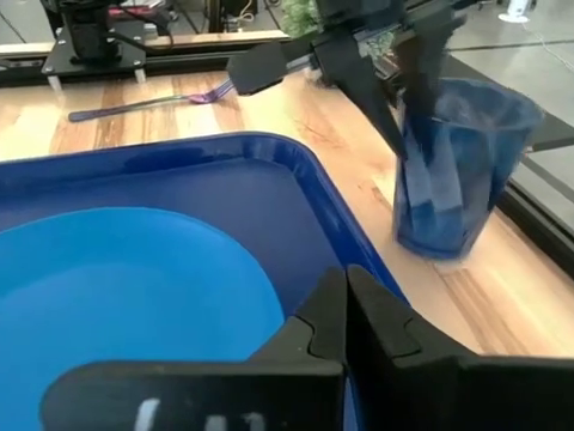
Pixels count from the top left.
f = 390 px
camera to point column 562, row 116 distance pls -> About 219.7 centimeters.
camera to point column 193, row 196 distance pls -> About 34.5 centimeters.
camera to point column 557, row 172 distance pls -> About 178.8 centimeters.
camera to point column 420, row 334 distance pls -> About 6.6 centimeters.
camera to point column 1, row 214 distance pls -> About 32.2 centimeters.
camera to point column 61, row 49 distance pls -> About 52.8 centimeters.
